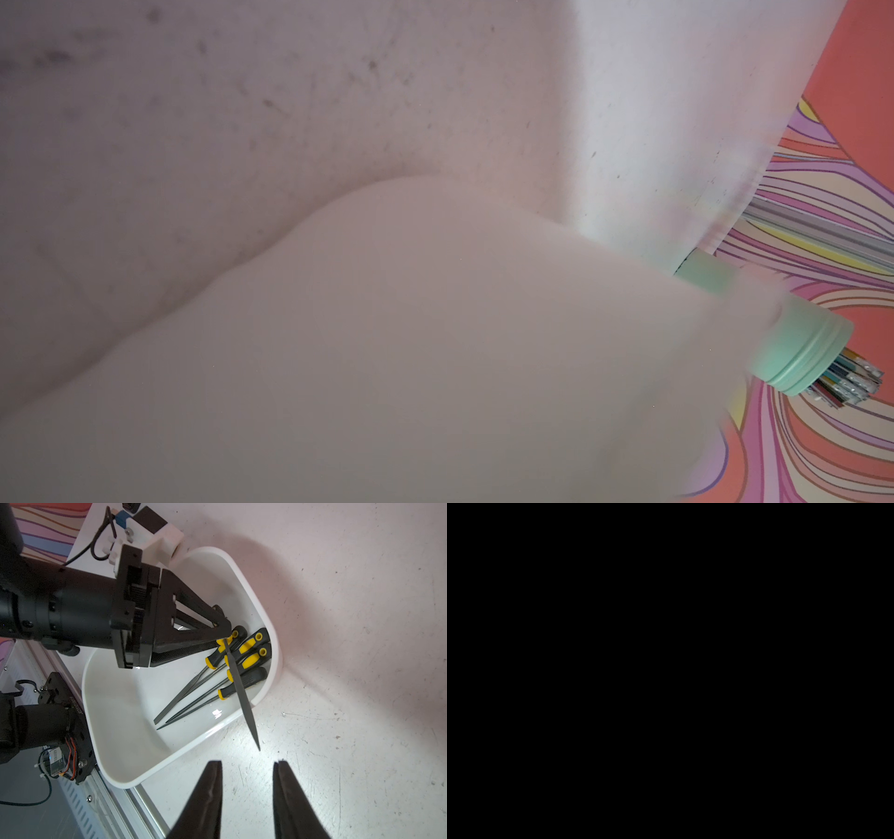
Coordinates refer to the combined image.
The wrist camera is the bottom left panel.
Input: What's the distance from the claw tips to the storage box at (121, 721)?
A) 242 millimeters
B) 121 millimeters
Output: A)
